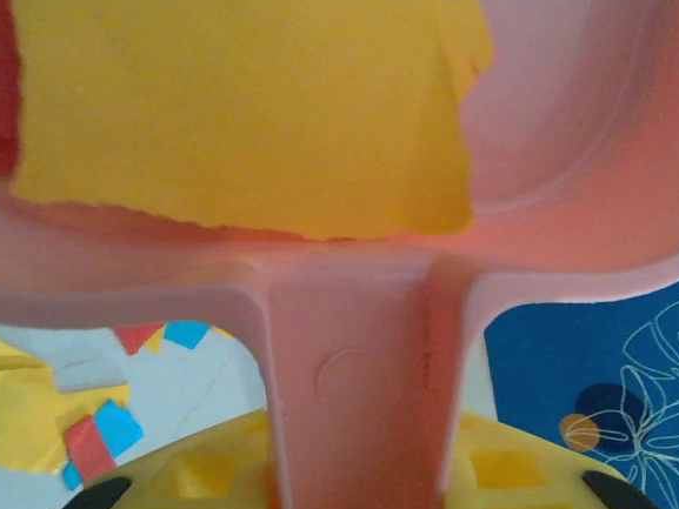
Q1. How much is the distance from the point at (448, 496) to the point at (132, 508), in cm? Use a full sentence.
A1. The segment joining the point at (448, 496) and the point at (132, 508) has a length of 4.2 cm.

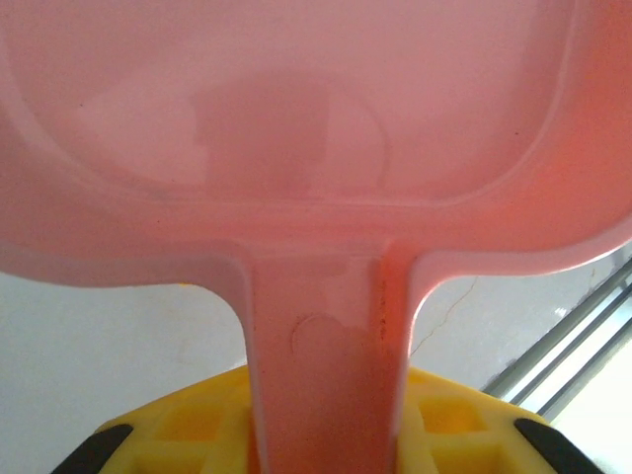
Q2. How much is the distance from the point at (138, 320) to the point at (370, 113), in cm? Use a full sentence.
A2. The segment joining the point at (138, 320) and the point at (370, 113) has a length of 17.6 cm.

